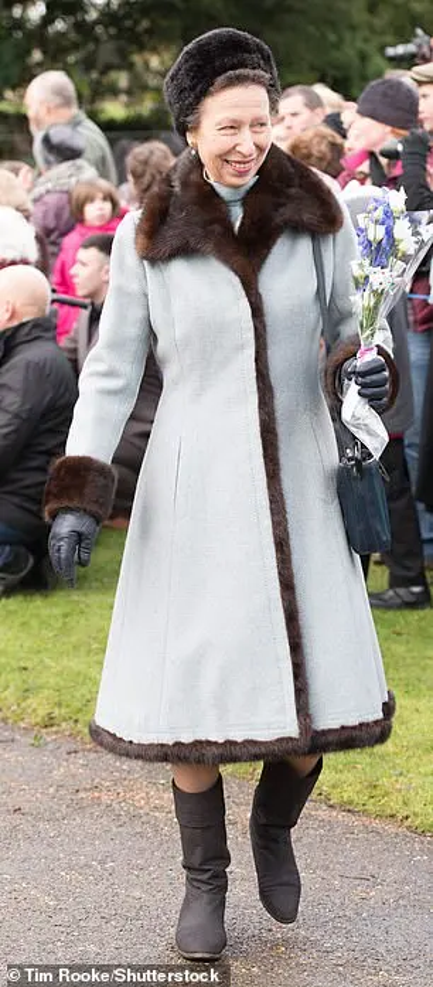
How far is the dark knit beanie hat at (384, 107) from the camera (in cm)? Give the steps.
Opposite edges: (357, 104), (418, 104)
Real size ≈ 27.4 cm
Apparent size = 418 - 357 = 61 px
Focal length ≈ 1840 px
Distance = focal length * real size / apparent size = 1840 * 27.4 / 61 = 826.5 cm
